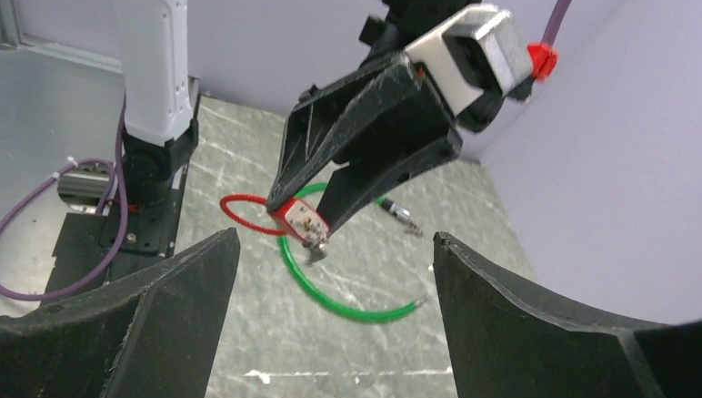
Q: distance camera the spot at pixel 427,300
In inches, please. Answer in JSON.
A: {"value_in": 26.7}
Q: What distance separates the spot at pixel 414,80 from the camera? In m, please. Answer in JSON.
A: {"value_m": 0.235}
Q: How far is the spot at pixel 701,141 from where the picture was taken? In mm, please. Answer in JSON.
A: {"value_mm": 611}
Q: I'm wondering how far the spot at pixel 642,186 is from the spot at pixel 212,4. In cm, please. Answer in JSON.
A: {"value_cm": 79.7}
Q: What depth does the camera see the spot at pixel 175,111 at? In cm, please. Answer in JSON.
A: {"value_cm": 43.5}
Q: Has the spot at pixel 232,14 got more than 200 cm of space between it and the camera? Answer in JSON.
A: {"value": false}
